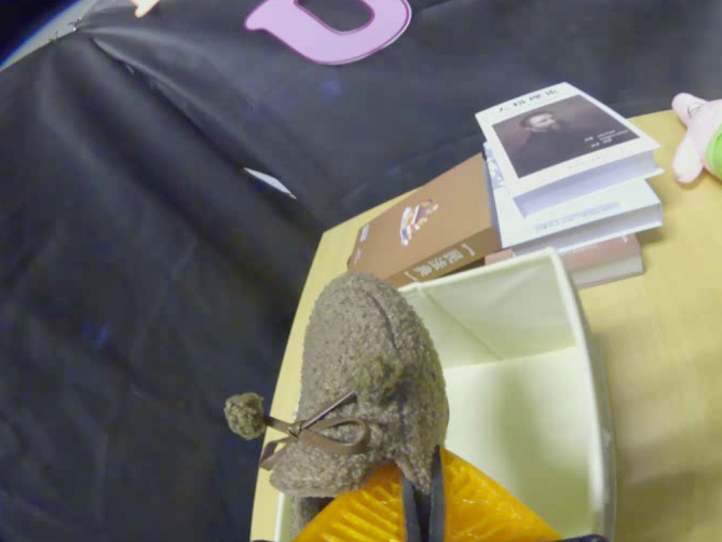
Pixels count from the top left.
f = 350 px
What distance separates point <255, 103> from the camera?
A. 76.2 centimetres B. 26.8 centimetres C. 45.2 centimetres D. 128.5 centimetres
A
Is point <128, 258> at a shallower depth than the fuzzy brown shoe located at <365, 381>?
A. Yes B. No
B
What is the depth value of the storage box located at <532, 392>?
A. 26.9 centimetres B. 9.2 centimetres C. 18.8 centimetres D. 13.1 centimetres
A
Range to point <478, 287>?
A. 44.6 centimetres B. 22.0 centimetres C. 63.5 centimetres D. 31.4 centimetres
B
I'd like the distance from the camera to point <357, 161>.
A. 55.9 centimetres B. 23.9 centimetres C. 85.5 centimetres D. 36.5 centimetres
C
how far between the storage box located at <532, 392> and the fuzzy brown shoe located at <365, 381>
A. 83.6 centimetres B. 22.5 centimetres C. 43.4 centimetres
B
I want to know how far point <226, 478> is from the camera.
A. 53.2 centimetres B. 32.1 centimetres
A
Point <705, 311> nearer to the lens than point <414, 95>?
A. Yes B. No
A
